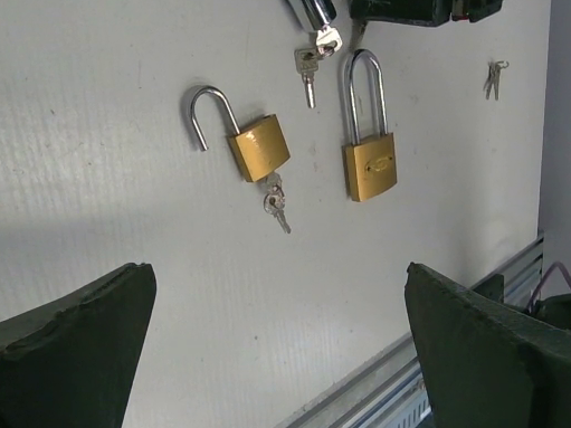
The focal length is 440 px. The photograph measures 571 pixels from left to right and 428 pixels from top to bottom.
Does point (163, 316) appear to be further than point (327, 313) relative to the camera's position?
No

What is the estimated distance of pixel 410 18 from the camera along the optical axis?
0.981 ft

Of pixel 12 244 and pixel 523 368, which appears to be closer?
pixel 523 368

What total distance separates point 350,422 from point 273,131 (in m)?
0.282

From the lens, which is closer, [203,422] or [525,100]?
[203,422]

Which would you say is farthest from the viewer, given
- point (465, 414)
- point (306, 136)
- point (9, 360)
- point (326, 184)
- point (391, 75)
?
point (391, 75)

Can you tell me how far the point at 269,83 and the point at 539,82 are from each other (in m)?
0.550

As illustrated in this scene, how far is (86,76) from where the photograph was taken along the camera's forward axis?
0.207 meters

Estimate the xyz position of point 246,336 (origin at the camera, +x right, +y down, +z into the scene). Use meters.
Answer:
(-0.027, 0.084, 0.298)

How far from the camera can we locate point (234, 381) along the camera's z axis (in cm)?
29.4

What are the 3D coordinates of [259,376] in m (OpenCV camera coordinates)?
(-0.018, 0.116, 0.311)

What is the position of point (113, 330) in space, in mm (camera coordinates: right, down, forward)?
(-46, 31, 115)

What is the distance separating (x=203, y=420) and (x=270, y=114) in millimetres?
202

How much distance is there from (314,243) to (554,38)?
60.9 cm

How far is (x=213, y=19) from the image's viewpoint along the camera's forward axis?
0.253 meters

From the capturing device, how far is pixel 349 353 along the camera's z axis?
387mm

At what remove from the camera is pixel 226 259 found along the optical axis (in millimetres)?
279

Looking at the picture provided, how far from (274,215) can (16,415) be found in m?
0.236

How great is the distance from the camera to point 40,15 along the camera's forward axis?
0.190 metres

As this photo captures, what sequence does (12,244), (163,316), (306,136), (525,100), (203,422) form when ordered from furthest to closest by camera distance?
(525,100), (306,136), (203,422), (163,316), (12,244)

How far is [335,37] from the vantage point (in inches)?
12.34

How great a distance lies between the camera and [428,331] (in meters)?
0.123

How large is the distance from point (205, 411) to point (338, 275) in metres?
0.148
